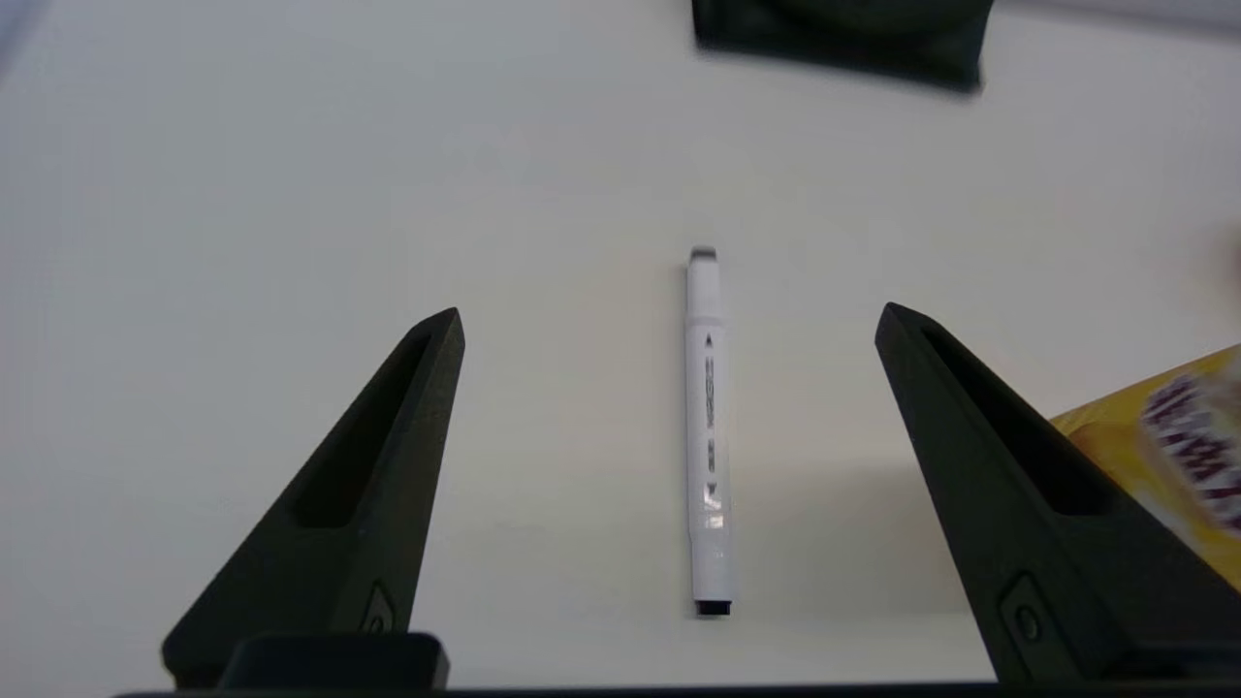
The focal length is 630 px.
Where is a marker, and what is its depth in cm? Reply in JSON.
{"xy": [708, 437], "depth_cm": 26.4}
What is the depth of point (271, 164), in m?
0.298
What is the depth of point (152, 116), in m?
0.302
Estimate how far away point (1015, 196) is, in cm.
33.9
